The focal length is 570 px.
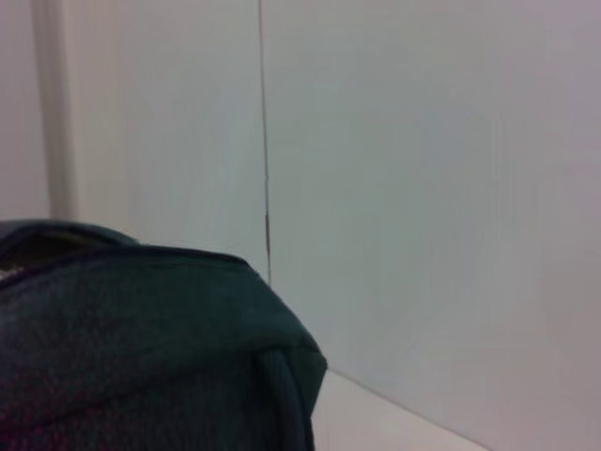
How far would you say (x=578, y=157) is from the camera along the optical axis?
0.336 meters

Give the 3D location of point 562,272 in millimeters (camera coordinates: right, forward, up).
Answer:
(160, 358, -29)

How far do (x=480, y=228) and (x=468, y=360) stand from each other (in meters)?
0.105

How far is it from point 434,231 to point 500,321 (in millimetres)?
80

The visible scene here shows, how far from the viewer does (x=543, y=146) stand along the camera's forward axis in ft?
1.153

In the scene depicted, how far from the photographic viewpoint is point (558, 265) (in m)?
0.360

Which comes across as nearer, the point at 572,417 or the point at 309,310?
the point at 572,417

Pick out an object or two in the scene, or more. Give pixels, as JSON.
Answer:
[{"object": "bag", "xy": [142, 348]}]

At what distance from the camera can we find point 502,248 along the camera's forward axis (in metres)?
0.388

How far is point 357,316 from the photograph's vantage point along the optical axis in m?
0.520

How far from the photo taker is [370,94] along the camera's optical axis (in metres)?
0.455

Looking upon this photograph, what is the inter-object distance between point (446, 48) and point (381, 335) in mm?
245

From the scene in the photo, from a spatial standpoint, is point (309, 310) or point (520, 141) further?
point (309, 310)

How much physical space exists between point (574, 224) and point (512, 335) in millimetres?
94

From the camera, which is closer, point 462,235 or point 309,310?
point 462,235

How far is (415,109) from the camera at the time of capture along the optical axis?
42.3cm

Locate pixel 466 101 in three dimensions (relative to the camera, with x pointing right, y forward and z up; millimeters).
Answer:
(108, 387, 85)

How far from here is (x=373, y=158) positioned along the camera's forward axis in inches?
18.32
